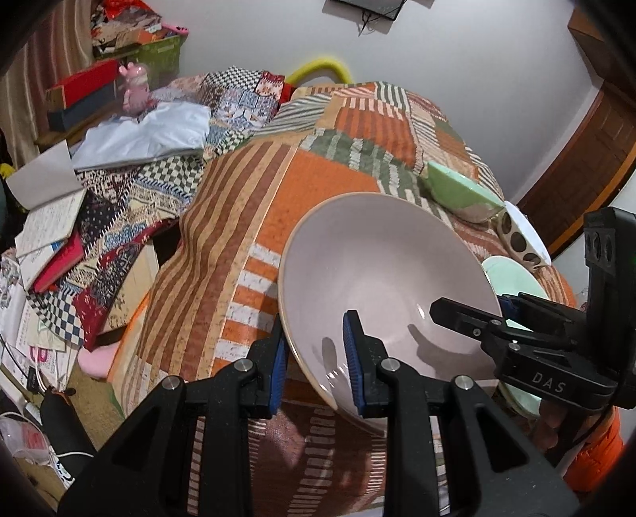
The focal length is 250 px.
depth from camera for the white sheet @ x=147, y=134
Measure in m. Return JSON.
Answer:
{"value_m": 0.441}
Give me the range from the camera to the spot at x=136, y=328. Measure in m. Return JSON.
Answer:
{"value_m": 0.196}
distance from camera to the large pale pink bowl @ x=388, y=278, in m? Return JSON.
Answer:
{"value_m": 0.182}
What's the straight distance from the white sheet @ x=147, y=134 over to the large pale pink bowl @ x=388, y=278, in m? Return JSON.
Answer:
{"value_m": 0.634}
